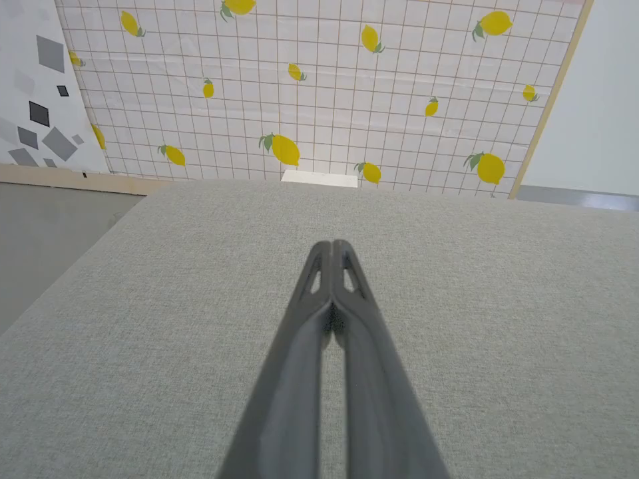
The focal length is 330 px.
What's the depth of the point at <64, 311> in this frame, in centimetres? Somewhere near 27 centimetres.
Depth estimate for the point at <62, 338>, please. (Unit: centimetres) The point at <62, 338> sits about 25 centimetres away.
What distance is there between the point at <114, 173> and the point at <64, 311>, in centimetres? It's about 93 centimetres.
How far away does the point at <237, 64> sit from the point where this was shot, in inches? It's roughly 32 inches from the lens.
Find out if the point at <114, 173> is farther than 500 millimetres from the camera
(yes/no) Yes
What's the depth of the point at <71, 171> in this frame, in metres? Its depth is about 1.04 metres.
